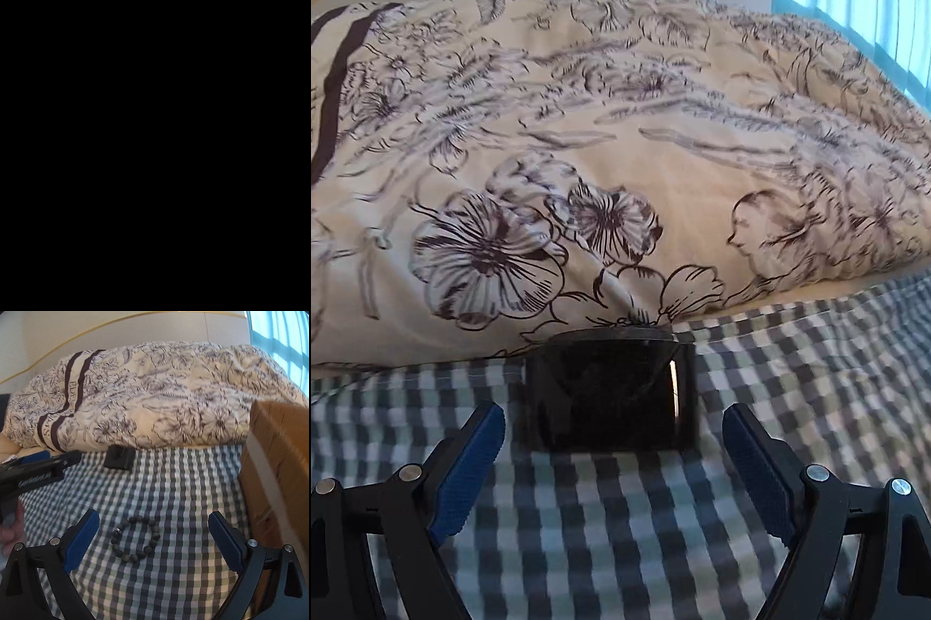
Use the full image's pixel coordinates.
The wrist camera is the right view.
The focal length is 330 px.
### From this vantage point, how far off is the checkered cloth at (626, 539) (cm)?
approx. 10.8 cm

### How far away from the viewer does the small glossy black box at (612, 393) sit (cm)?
approx. 12.3 cm

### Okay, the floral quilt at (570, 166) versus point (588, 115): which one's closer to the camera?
the floral quilt at (570, 166)

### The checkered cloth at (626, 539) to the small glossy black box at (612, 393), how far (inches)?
approx. 2.4 in

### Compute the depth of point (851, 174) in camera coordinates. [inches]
approx. 7.2 in

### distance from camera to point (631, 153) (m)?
approx. 0.165 m

